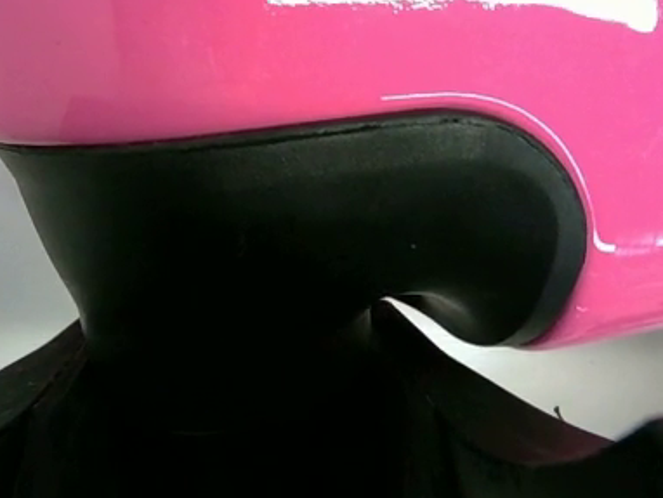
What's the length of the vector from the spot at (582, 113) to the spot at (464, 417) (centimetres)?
~3.9 centimeters
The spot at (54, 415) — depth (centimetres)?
~8.1 centimeters
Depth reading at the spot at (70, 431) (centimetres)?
~8.7 centimeters
